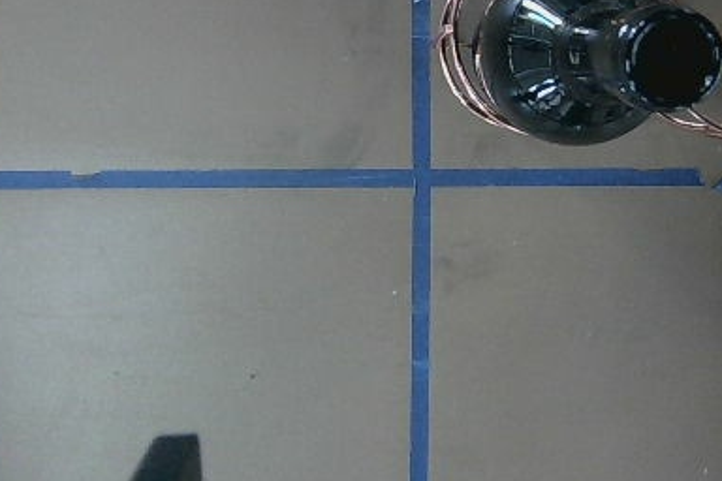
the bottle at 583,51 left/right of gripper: Right
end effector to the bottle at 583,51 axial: 0.124 m
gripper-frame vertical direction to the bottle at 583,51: Up
